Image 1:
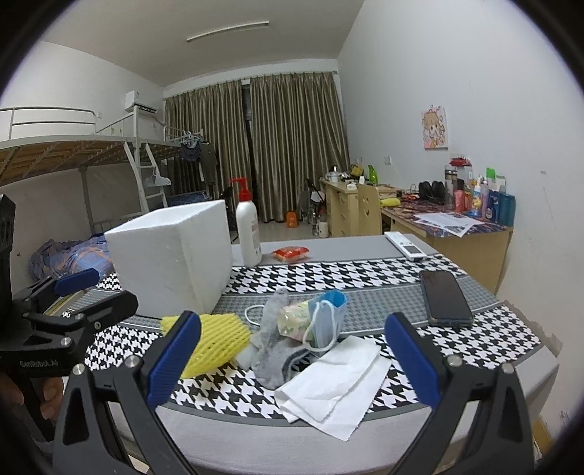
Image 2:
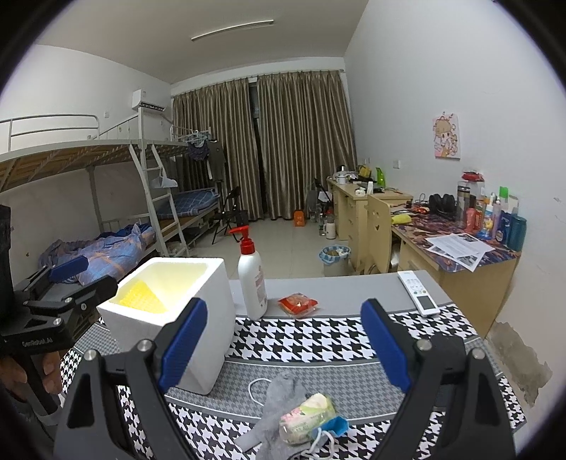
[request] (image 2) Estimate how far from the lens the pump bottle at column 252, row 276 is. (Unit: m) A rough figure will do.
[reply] Roughly 0.41 metres
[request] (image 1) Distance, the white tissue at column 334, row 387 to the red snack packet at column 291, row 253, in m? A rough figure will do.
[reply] Roughly 0.35 metres
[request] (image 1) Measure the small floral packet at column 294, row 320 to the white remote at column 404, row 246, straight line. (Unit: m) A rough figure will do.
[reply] Roughly 0.40 metres
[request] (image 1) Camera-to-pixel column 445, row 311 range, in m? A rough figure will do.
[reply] Roughly 0.27 metres
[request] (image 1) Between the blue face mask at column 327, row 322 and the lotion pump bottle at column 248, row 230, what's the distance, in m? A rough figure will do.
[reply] Roughly 0.31 metres
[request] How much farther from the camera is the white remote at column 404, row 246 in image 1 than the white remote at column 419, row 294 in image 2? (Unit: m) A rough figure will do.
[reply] 0.08 metres
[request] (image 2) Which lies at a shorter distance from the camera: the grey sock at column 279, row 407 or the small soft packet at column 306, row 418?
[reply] The small soft packet
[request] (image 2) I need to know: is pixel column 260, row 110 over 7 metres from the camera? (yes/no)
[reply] No
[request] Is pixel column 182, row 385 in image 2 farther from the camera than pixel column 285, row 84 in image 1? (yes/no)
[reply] No
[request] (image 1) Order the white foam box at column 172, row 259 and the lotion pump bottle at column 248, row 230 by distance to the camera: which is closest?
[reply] The white foam box
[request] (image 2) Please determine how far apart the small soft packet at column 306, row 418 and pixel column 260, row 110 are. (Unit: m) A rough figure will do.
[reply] Roughly 4.05 metres
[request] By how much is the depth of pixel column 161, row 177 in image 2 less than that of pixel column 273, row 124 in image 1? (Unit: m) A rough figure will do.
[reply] 1.56 metres
